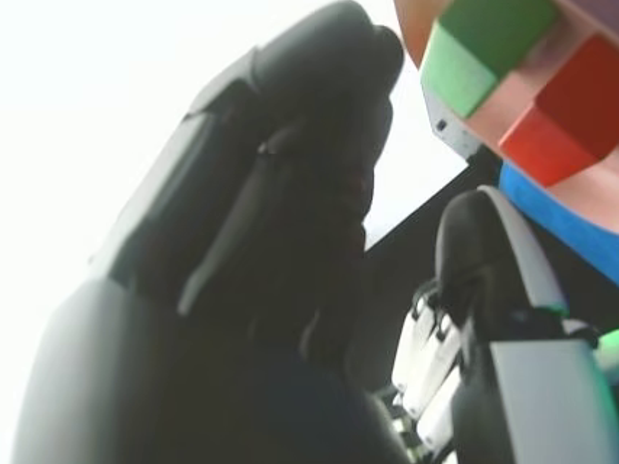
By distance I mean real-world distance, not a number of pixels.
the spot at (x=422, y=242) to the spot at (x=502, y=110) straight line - 31.1 centimeters.
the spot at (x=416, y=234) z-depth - 55.9 centimeters.
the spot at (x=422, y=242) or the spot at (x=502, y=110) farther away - The spot at (x=422, y=242).
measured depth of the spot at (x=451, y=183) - 54.0 centimeters.
